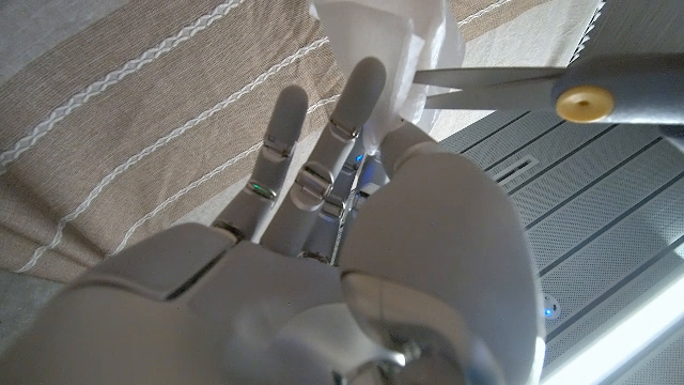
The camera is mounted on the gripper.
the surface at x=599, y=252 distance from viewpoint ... 1144mm.
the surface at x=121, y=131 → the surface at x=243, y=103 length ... 200mm.
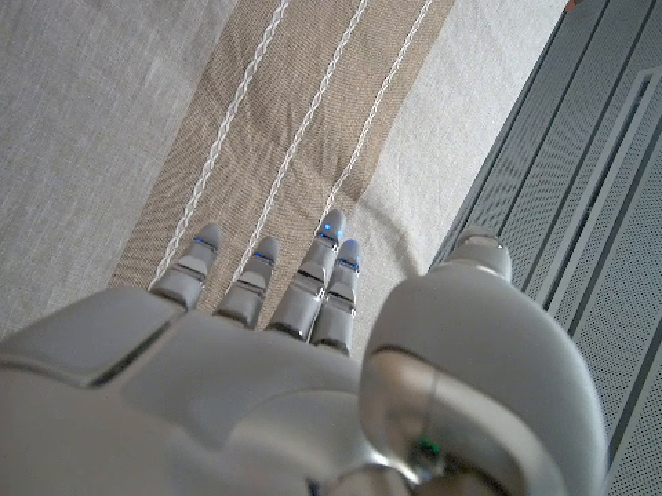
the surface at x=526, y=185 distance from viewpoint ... 1413mm.
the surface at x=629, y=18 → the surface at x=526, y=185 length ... 820mm.
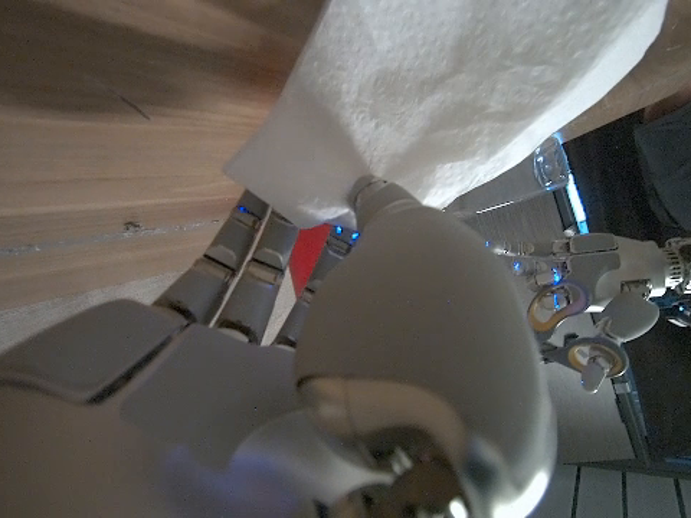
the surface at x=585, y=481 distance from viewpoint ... 1774mm.
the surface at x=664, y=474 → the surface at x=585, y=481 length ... 447mm.
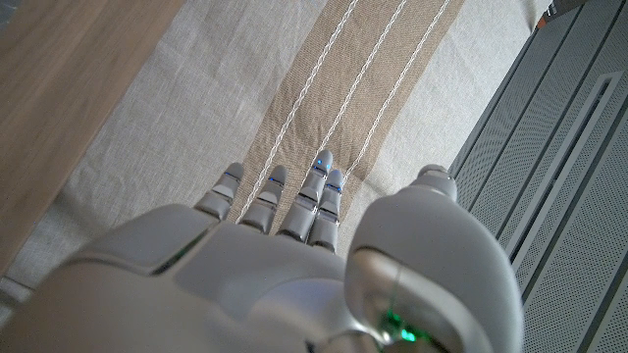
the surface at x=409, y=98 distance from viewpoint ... 647mm.
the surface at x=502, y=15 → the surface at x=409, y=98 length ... 429mm.
